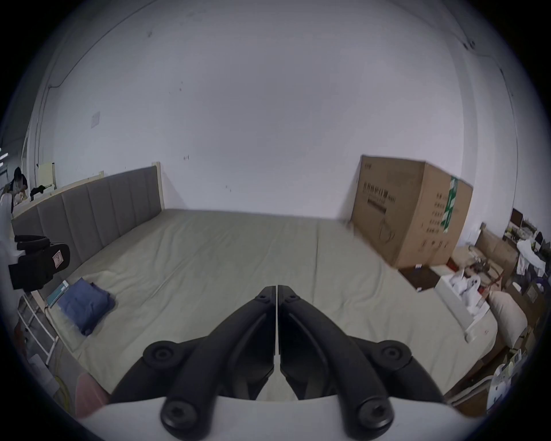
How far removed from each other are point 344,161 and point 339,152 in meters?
0.077

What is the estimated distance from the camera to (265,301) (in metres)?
0.086

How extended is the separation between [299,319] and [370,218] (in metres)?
1.009

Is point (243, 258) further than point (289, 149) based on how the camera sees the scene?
No

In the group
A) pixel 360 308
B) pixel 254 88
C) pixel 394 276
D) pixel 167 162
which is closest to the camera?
pixel 360 308

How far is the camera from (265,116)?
0.931m

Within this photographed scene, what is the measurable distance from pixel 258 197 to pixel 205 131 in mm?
620

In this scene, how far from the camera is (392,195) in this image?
2.239 ft

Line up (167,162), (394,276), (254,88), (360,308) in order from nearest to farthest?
(360,308)
(394,276)
(254,88)
(167,162)

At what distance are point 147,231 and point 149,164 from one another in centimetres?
66.3

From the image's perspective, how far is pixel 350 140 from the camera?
3.183 feet

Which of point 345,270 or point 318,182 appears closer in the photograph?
point 345,270

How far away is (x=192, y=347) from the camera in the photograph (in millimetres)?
49

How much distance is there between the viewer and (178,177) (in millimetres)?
1089

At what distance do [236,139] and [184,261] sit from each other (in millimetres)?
834

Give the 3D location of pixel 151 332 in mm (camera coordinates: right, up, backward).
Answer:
(-324, -294, -276)

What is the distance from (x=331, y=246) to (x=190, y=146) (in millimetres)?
1147

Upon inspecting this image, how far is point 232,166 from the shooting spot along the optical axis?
1.065 meters

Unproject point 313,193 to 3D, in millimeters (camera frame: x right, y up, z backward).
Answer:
(274, 195, -1129)

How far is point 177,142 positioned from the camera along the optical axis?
0.988 meters

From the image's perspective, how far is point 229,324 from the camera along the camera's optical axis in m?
0.064

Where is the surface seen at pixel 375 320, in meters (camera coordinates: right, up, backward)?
(0.305, -0.303, -0.373)

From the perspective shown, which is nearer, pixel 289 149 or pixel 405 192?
pixel 405 192
